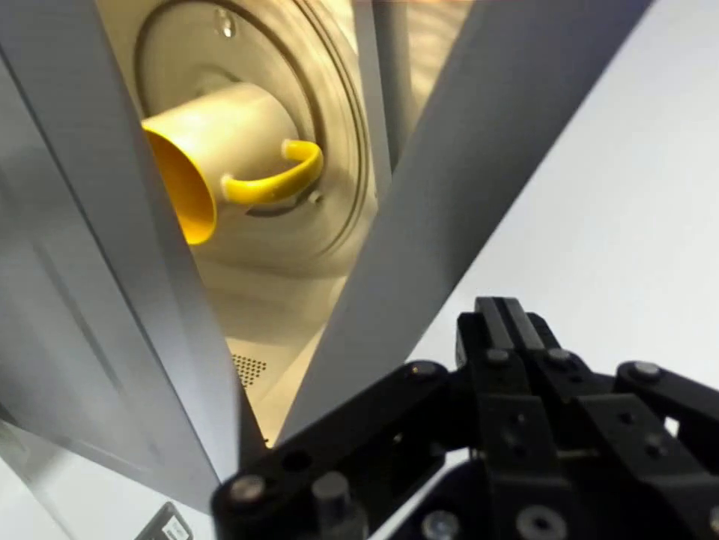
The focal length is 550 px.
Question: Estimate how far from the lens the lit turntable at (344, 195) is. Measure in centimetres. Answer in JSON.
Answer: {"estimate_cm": 41.3}

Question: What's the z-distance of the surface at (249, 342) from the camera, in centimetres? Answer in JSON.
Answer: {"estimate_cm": 47.0}

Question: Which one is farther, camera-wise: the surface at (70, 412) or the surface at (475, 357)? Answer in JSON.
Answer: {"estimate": "surface at (70, 412)"}

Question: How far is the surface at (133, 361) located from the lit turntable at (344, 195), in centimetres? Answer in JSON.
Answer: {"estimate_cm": 20.8}

